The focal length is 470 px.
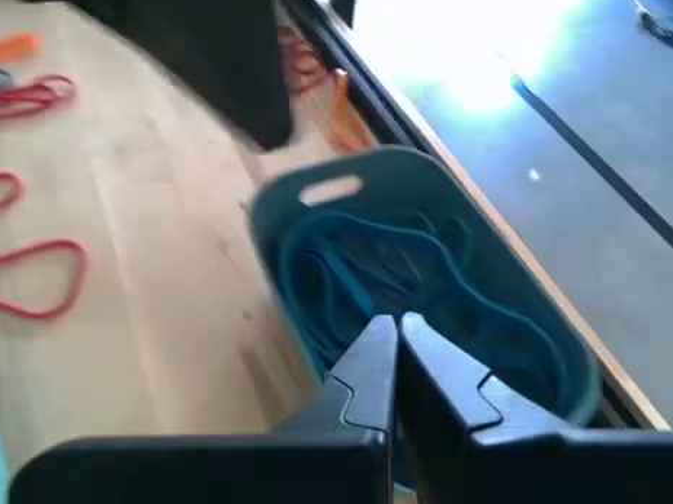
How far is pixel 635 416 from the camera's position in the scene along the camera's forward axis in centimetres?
21.6

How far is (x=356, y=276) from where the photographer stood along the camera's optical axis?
250 mm

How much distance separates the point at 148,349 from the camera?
9.07 inches

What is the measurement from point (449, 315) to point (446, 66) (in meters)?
1.986

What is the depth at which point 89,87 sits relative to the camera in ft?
1.101

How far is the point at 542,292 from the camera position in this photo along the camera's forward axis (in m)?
0.199

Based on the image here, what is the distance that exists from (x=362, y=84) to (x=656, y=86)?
2.302m

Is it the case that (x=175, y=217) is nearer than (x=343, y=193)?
No

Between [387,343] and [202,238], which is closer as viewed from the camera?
[387,343]

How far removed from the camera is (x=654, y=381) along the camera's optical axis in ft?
3.926

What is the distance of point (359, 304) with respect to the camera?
234 millimetres

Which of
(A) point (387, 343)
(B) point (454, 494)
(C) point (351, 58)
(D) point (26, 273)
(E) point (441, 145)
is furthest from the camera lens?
(C) point (351, 58)

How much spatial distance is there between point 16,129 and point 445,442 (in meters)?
0.339

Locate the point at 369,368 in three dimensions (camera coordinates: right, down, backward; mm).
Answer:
(5, 19, -75)

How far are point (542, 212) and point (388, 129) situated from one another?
136.4 centimetres

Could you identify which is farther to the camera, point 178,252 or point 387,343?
point 178,252

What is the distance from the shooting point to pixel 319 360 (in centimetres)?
21.2

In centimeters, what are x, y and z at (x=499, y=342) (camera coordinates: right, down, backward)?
(7.2, 4.0, -20.5)

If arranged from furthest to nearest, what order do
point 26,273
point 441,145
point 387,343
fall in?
point 441,145, point 26,273, point 387,343

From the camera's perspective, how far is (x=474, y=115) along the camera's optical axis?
1799mm

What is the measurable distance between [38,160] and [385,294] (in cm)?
22.6

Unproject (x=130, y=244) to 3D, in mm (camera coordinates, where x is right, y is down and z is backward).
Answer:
(-113, -4, -264)

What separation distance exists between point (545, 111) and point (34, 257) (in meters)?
1.973
